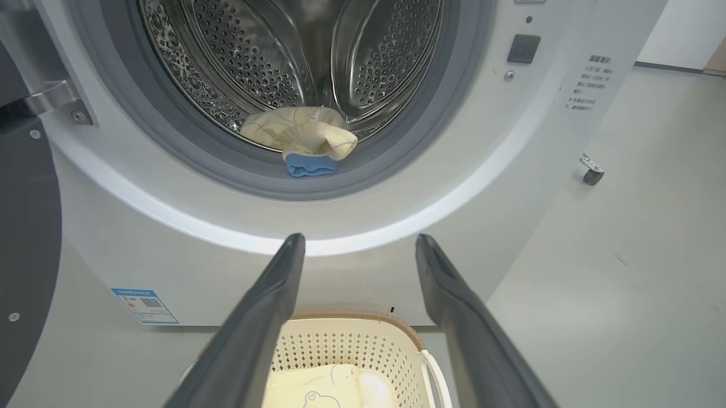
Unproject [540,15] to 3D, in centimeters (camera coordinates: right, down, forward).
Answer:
(14.0, -14.9, 22.1)

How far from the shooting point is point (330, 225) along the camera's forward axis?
14.22 inches

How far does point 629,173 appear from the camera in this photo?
1.01 meters

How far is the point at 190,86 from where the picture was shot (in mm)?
339

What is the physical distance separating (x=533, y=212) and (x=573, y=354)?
1.171ft

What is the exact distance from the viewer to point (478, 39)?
0.754ft

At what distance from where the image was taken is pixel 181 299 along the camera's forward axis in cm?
42.2

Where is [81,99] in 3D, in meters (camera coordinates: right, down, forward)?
(-0.250, -0.093, 0.241)

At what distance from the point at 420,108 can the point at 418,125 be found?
0.64 inches

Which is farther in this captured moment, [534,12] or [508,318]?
[508,318]

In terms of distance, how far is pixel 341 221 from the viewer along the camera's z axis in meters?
0.36

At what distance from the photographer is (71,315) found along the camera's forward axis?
1.593 feet

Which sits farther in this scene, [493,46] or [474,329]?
[493,46]

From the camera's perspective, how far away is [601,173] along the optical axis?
3.005 feet

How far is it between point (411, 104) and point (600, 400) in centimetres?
55.6

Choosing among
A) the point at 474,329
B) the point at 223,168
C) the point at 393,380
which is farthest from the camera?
the point at 393,380

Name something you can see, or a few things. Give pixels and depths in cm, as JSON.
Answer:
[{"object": "blue cuff", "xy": [311, 166], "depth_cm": 33.5}, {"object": "blue energy sticker", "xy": [144, 305], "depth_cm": 43.0}]

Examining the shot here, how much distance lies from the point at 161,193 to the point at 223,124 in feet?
0.37
